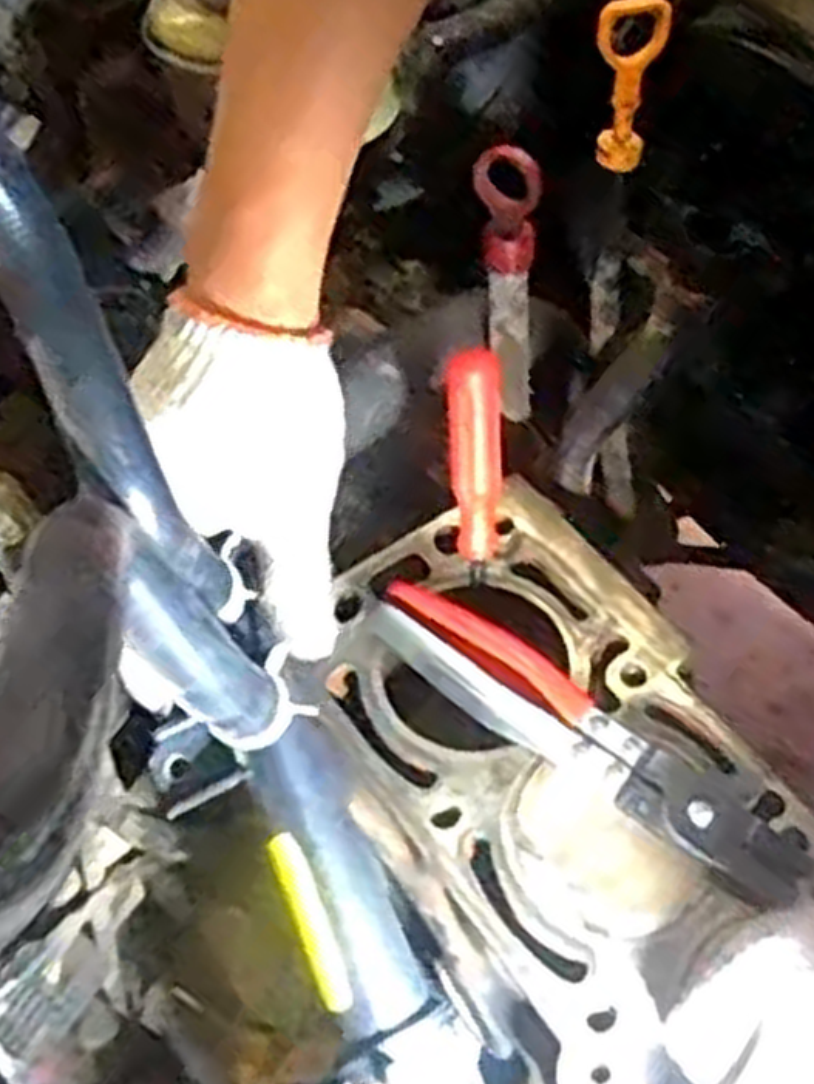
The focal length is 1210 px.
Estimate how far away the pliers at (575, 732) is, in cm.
49.7
